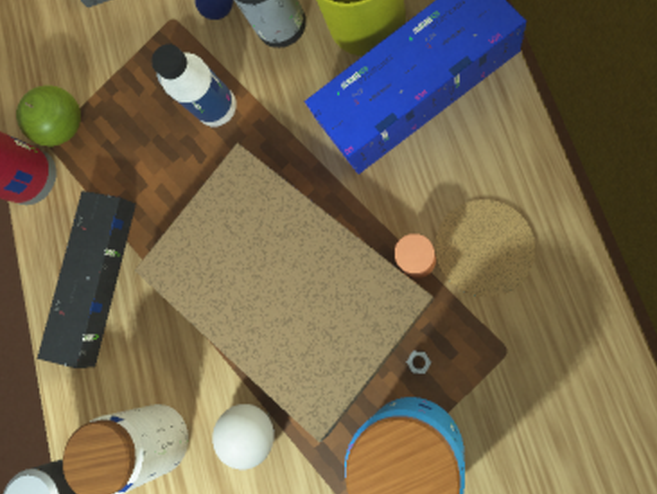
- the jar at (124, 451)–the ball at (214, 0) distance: 18 in
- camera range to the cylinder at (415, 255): 24 in
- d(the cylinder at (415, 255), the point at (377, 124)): 5 in
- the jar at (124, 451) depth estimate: 22 in
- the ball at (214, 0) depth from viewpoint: 27 in
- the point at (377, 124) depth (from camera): 24 in
